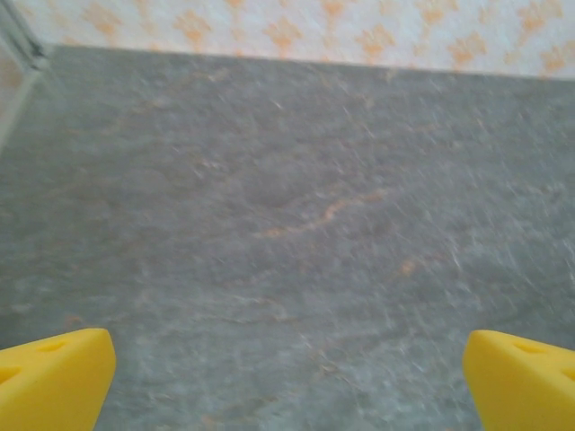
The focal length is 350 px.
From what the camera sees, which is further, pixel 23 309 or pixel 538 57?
pixel 538 57

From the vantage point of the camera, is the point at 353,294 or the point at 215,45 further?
the point at 215,45

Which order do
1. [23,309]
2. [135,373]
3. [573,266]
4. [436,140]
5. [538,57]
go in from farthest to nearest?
[538,57] > [436,140] > [573,266] > [23,309] > [135,373]

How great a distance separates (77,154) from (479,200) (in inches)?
21.22

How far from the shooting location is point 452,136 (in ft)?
1.664

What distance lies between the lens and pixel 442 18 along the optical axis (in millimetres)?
502

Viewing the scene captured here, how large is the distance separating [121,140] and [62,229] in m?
0.143

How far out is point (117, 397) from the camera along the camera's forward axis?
0.346 m

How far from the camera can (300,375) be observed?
0.359 meters

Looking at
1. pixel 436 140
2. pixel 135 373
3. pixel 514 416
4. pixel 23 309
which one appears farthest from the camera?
pixel 436 140

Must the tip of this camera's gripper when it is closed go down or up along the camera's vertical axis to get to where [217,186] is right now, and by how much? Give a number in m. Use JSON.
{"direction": "up", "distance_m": 0.074}

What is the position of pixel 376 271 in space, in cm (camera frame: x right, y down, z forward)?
(10.9, 6.4, 41.2)

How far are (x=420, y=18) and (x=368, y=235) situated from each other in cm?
33.1

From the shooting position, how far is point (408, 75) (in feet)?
1.843

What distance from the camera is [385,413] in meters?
0.345

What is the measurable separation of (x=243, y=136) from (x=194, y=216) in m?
0.139

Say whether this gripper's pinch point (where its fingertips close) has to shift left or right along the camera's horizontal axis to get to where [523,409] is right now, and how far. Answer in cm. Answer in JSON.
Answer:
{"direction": "right", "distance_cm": 4.8}

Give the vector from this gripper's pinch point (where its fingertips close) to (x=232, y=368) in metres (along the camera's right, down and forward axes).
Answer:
(-0.053, 0.121, 0.267)

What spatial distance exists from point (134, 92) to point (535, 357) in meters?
0.576

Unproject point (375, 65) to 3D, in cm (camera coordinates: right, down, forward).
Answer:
(15.0, -24.4, 57.0)

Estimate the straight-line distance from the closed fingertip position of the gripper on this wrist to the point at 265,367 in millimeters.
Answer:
295

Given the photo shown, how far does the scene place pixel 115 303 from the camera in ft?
1.271

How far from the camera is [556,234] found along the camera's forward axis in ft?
1.442

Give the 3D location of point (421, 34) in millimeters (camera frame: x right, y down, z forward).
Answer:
(208, -273, 526)

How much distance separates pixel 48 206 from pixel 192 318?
23.8 centimetres

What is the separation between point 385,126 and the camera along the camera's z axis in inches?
20.19

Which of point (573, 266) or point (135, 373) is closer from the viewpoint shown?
point (135, 373)
